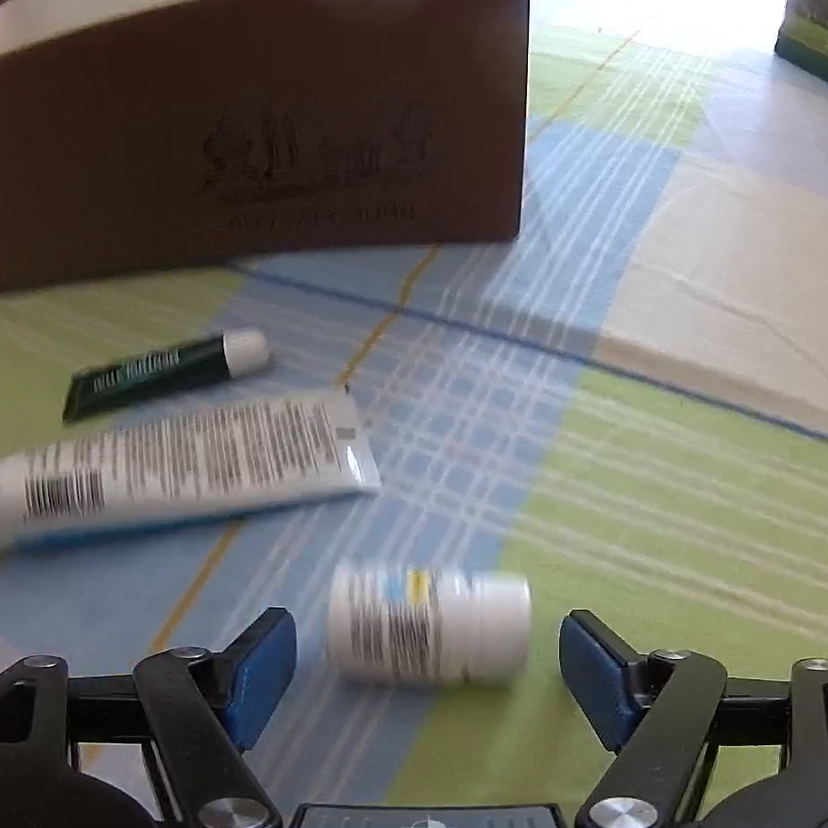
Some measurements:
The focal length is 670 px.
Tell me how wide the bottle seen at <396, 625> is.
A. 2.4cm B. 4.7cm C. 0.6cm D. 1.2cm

A. 2.4cm

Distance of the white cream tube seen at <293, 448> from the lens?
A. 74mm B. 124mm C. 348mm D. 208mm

D. 208mm

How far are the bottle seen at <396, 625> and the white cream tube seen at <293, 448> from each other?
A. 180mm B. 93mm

B. 93mm

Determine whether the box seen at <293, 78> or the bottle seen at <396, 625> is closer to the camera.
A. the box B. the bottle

B. the bottle

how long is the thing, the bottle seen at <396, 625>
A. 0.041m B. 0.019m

A. 0.041m

